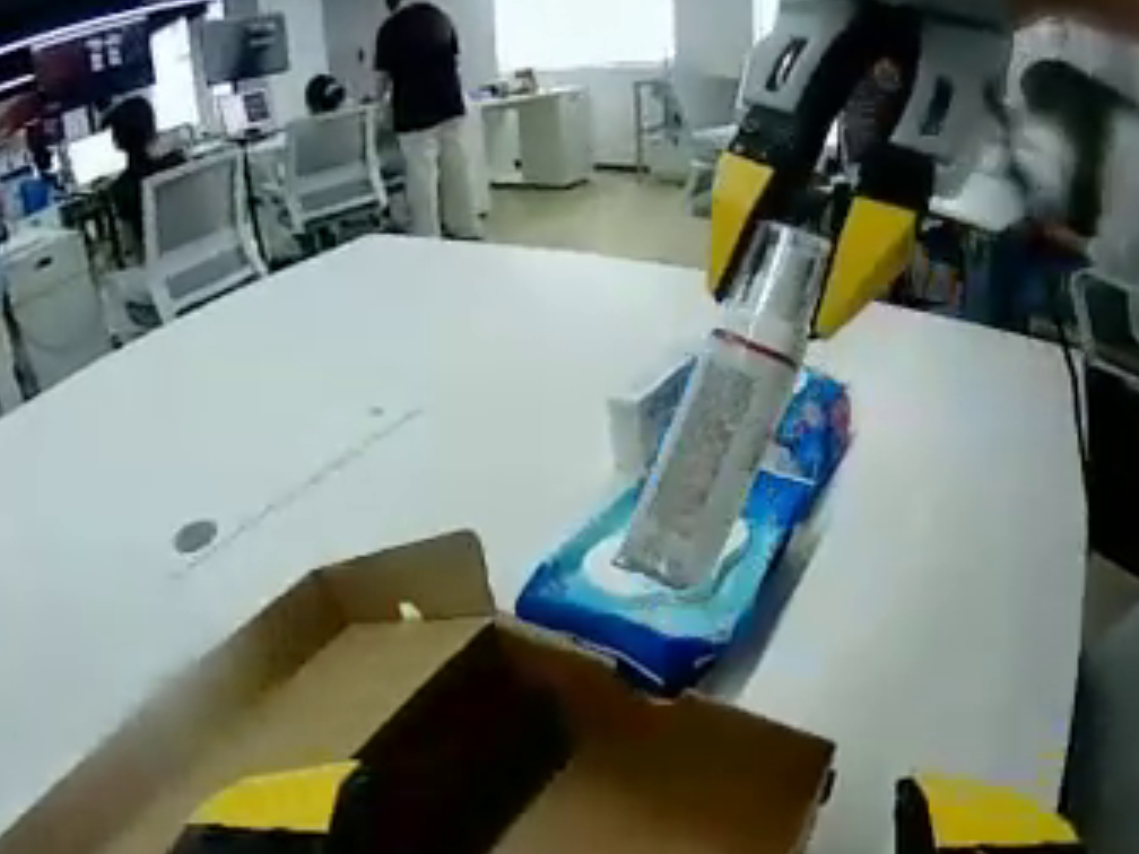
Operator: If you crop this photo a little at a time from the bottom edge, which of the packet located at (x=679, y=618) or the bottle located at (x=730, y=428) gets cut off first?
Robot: The packet
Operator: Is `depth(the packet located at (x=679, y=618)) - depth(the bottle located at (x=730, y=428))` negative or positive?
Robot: Positive
